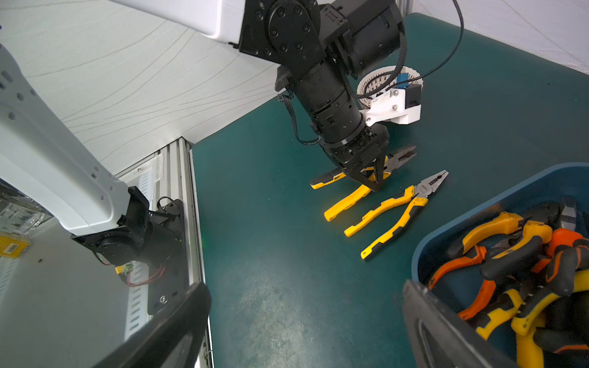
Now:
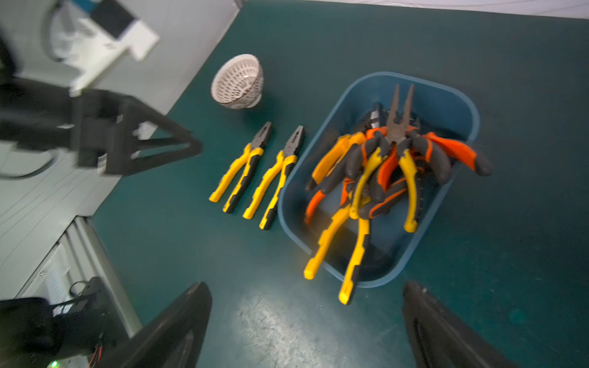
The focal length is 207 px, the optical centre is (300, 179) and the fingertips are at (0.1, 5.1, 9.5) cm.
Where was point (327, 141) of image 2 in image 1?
[489, 211]
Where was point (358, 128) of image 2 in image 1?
[534, 214]
